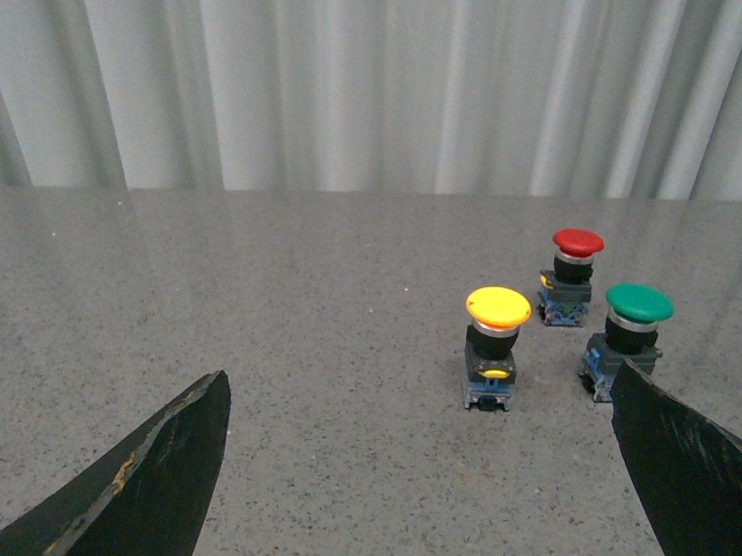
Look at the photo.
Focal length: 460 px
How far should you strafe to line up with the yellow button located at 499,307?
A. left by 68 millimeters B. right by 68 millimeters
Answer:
B
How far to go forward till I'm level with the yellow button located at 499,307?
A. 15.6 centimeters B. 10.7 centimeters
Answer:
A
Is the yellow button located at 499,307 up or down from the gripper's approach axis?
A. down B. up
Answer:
A
